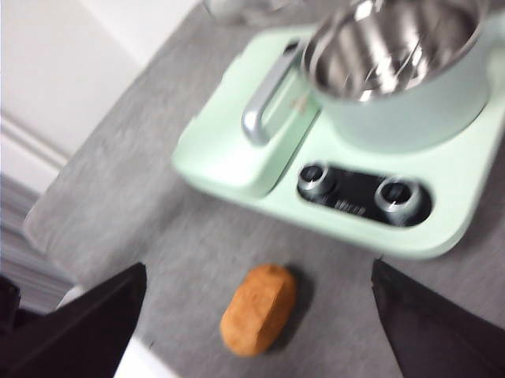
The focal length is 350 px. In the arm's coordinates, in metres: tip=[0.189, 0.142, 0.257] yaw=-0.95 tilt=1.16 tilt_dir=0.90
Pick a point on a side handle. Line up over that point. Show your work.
Side handle: pixel (253, 126)
Where the gripper would land: below the picture
Error right in the picture ~ -0.075 m
Error up in the picture ~ 0.237 m
Picture right, in the arm's axes = (cos(yaw), sin(yaw)) = (cos(-0.95), sin(-0.95)) = (0.582, -0.813)
Picture up, in the arm's axes = (-sin(yaw), cos(yaw)) = (0.813, 0.582)
Move = error right * picture right + error up * picture up = -0.075 * (0.582, -0.813) + 0.237 * (0.813, 0.582) = (0.149, 0.199) m
Target = tip + move = (0.189, 0.142) + (0.149, 0.199) = (0.338, 0.341) m
Distance to move = sqrt(0.149**2 + 0.199**2) = 0.249 m
Lined up before the move (within 0.02 m)? 0.249 >= 0.02, so no
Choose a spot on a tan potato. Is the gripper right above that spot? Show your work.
Tan potato: pixel (256, 314)
Where the gripper would land: below the picture
Error right in the picture ~ -0.118 m
Error up in the picture ~ 0.069 m
Picture right, in the arm's axes = (cos(yaw), sin(yaw)) = (cos(-0.95), sin(-0.95)) = (0.582, -0.813)
Picture up, in the arm's axes = (-sin(yaw), cos(yaw)) = (0.813, 0.582)
Move = error right * picture right + error up * picture up = -0.118 * (0.582, -0.813) + 0.069 * (0.813, 0.582) = (-0.013, 0.136) m
Target = tip + move = (0.189, 0.142) + (-0.013, 0.136) = (0.176, 0.278) m
Distance to move = sqrt((-0.013)**2 + 0.136**2) = 0.137 m
Lined up (within 0.02 m)? 0.137 >= 0.02, so no
